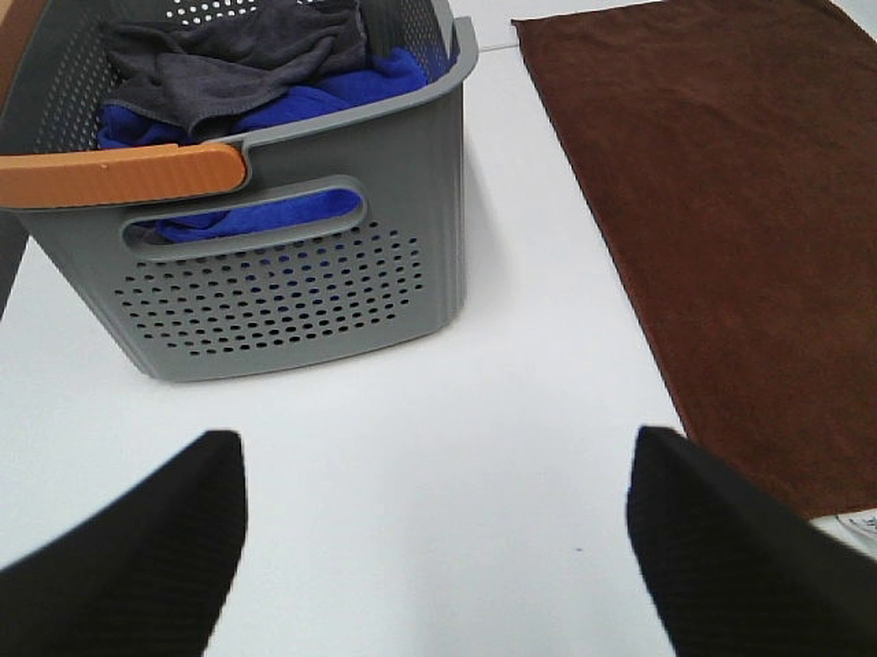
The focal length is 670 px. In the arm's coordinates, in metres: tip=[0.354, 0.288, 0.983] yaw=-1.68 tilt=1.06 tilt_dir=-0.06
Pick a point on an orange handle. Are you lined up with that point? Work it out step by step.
Orange handle: at (122, 177)
Going straight down, the gripper lands: below the image
Gap right in the image ≈ -0.147 m
Gap up in the image ≈ 0.187 m
Image right, in the arm's axes = (cos(yaw), sin(yaw)) = (cos(-1.68), sin(-1.68)) = (-0.109, -0.994)
Image up, in the arm's axes = (-sin(yaw), cos(yaw)) = (0.994, -0.109)
Move = gap right * image right + gap up * image up = -0.147 * (-0.109, -0.994) + 0.187 * (0.994, -0.109) = (0.202, 0.126) m
Goal = tip + move = (0.354, 0.288) + (0.202, 0.126) = (0.556, 0.414) m
Distance to move = sqrt(0.202^2 + 0.126^2) = 0.238 m
Lined up (within 0.02 m)? 0.238 >= 0.02, so no
